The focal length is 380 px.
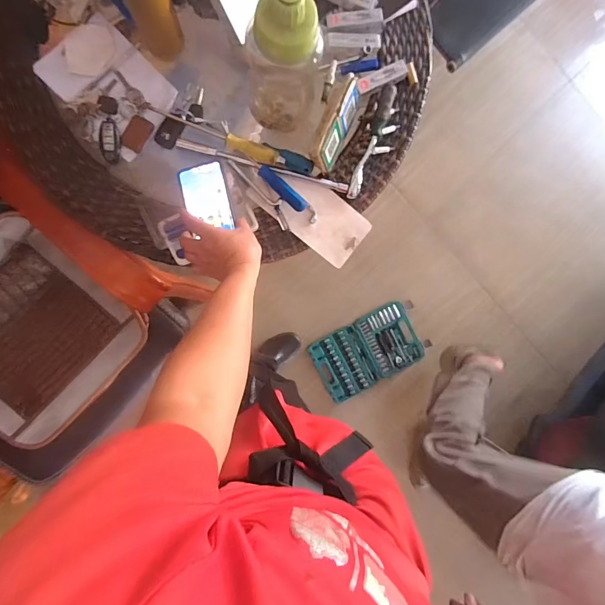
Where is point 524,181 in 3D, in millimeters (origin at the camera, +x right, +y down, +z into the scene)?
(942, -518, 1587)

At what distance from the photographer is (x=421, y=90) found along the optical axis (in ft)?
2.313

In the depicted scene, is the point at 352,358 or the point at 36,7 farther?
the point at 352,358

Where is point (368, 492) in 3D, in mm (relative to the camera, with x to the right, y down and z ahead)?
(73, 209, 420)

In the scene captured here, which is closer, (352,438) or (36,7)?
(352,438)

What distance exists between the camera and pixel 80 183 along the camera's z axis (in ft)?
2.204

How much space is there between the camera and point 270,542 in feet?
0.656

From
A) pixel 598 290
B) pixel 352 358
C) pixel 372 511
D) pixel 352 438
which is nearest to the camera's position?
pixel 372 511

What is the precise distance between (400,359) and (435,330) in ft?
0.633

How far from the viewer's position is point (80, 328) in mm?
905

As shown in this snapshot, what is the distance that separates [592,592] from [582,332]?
4.353 ft

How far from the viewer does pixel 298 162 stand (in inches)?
26.13

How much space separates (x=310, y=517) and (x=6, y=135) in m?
0.790

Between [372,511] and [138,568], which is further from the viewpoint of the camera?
[372,511]

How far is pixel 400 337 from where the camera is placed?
4.968 ft

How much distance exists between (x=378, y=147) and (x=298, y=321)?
0.936 m

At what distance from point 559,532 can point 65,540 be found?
0.776 metres

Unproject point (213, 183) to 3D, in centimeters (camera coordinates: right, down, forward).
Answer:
(-15.1, -20.3, 63.7)

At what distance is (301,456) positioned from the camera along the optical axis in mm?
412

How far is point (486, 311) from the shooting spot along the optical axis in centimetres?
158.2

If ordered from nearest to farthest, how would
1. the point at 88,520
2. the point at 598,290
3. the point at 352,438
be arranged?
1. the point at 88,520
2. the point at 352,438
3. the point at 598,290

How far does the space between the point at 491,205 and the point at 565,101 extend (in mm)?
492

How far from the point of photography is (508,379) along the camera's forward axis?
167.2cm
